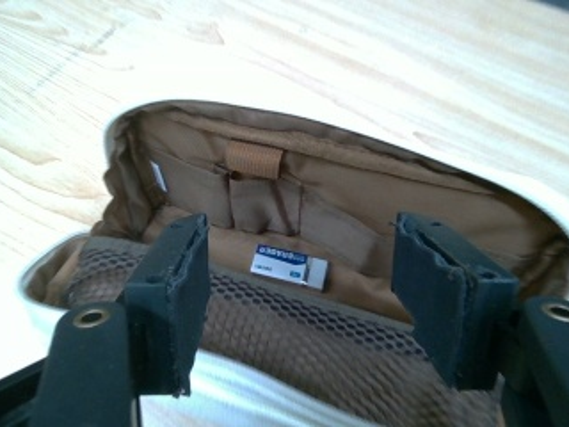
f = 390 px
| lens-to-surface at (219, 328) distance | 16.6 cm |
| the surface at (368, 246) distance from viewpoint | 19.9 cm |
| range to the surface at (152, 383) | 7.2 cm |
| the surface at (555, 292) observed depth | 16.0 cm |
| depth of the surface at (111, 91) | 29.9 cm |
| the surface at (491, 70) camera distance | 30.6 cm |
